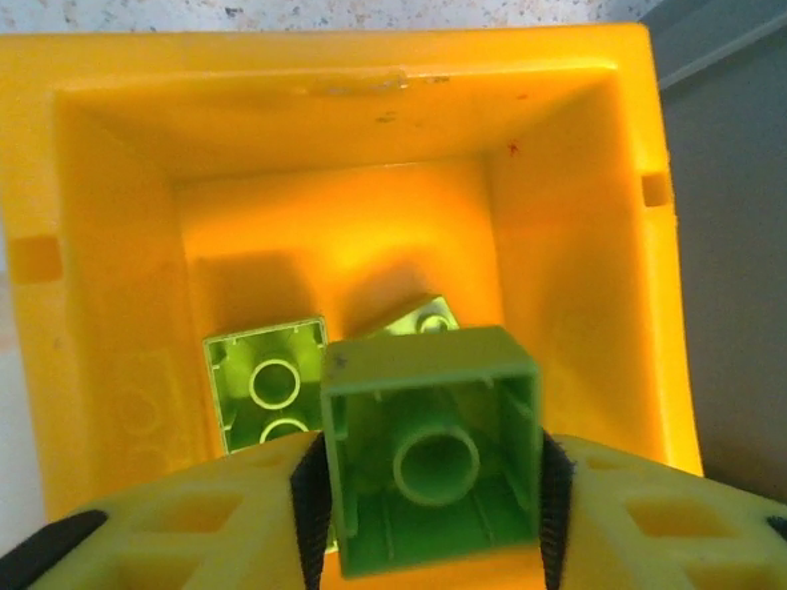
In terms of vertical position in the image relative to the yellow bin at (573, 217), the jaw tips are further down.
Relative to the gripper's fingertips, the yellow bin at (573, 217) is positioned 0.03 metres to the right, 0.03 metres up and 0.05 metres forward.
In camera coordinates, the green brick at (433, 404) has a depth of 0.09 metres.
